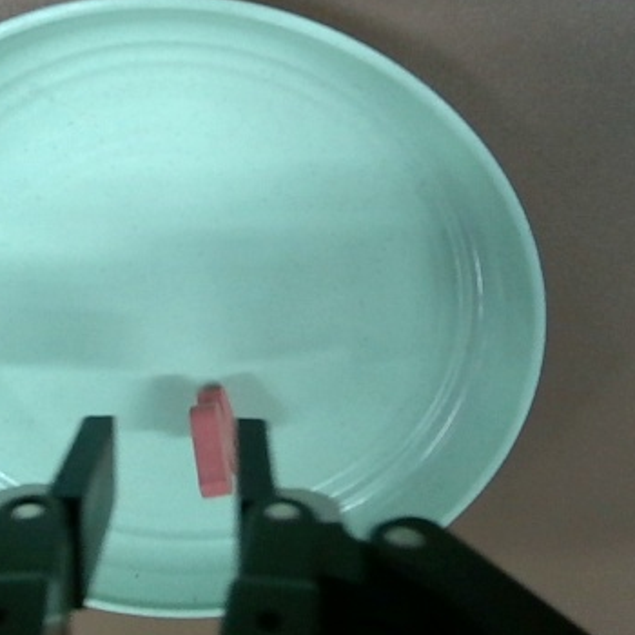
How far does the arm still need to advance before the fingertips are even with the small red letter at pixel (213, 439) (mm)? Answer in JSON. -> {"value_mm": 35}
